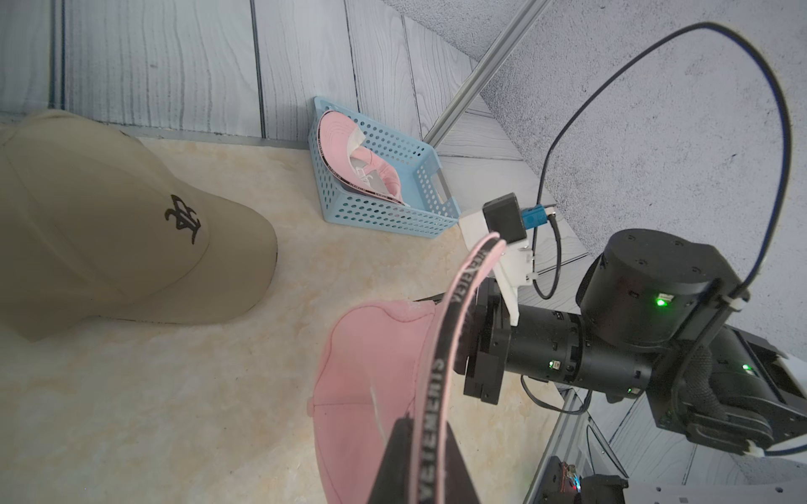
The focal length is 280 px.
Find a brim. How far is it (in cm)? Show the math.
Pixel: (225, 284)
Opposite edges: (171, 322), (244, 206)
Size in the image = √((244 - 171)² + (322 - 206)²) = 137 px
Actual size ≈ 16.2 cm
Distance = focal length · actual size / size in the image = 280 · 16.2 / 137 = 33.1 cm
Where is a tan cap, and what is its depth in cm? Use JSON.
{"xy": [122, 244], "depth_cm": 23.8}
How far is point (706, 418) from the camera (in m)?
0.178
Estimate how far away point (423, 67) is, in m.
0.584
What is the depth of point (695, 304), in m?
0.163
